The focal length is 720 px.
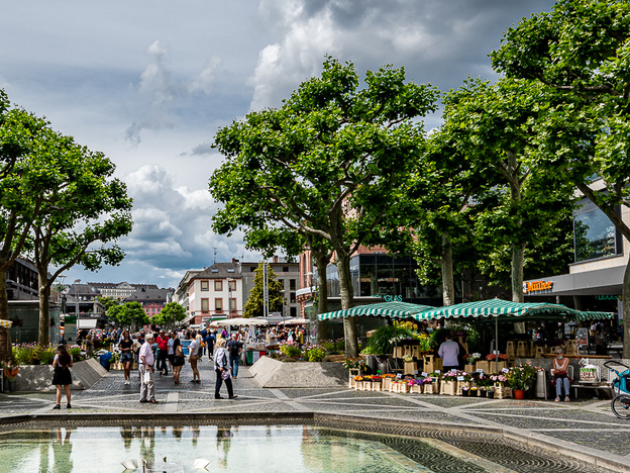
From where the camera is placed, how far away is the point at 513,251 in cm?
2736

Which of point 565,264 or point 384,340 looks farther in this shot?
point 565,264

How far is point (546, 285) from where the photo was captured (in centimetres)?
4311

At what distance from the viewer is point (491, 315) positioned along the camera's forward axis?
21666 millimetres

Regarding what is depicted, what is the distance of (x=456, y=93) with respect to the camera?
27365 millimetres

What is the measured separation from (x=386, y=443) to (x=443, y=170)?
49.4 ft

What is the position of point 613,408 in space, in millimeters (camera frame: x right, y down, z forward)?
(6316, 3809, 16969)

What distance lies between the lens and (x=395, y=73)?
28696mm

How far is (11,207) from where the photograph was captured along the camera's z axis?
83.3ft

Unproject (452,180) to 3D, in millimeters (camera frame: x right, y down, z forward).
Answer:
(4744, -1985, 27626)

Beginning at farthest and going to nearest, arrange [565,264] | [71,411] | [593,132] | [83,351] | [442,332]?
[565,264] > [83,351] > [442,332] > [593,132] > [71,411]

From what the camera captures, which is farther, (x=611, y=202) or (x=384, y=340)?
(x=384, y=340)

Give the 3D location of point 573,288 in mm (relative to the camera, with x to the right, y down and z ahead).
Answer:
(12658, 2740, 39294)

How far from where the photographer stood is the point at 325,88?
1130 inches

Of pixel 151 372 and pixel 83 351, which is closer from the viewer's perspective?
pixel 151 372

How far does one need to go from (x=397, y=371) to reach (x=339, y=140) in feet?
27.3

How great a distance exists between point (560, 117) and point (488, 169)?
602 centimetres

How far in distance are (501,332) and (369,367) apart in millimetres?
13907

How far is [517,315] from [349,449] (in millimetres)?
10491

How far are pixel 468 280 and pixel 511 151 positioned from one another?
3130cm

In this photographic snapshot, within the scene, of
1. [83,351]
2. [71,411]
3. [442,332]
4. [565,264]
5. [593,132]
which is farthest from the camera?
[565,264]

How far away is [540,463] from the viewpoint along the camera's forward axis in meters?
11.4

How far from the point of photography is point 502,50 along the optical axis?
24.8 m
